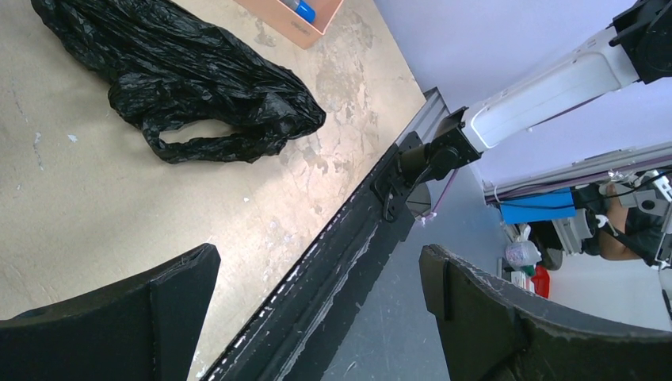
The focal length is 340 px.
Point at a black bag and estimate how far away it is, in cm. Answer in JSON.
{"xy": [185, 75], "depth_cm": 30.5}
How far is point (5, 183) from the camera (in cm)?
24.4
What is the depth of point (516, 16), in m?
0.64
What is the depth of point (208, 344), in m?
0.32
